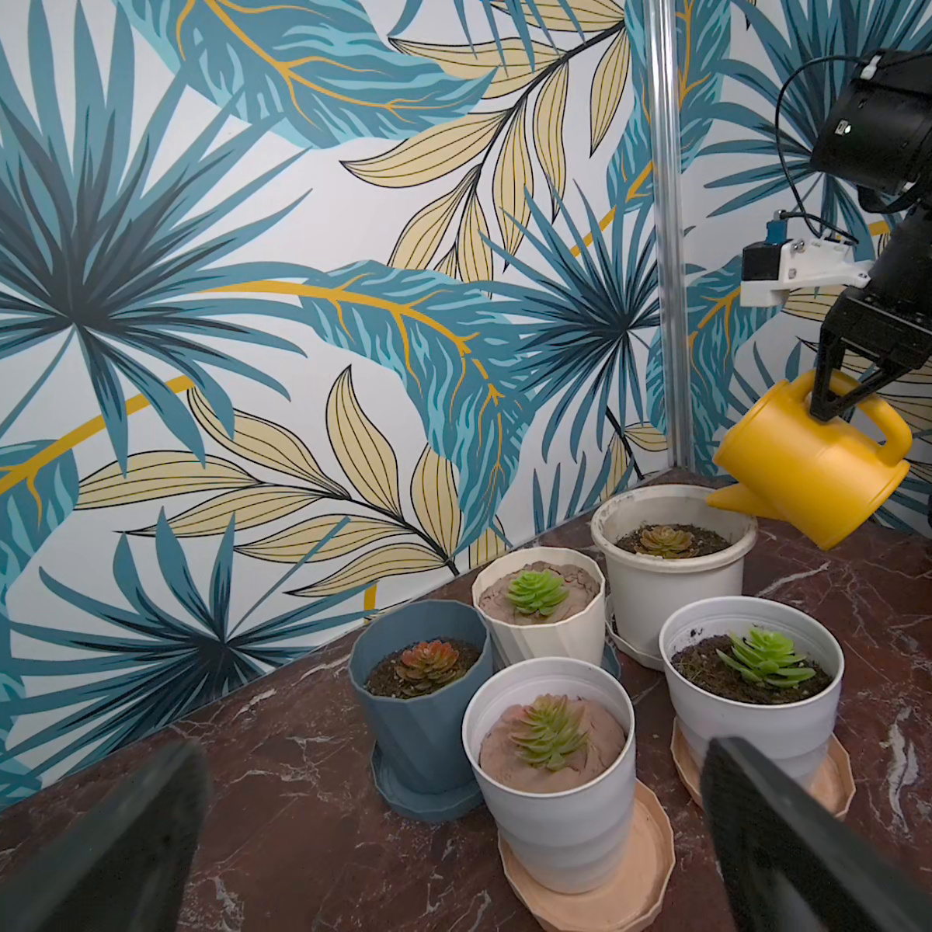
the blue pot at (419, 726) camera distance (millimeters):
440
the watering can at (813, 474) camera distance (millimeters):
442
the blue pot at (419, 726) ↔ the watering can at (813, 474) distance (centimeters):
38.8
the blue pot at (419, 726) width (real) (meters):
0.115
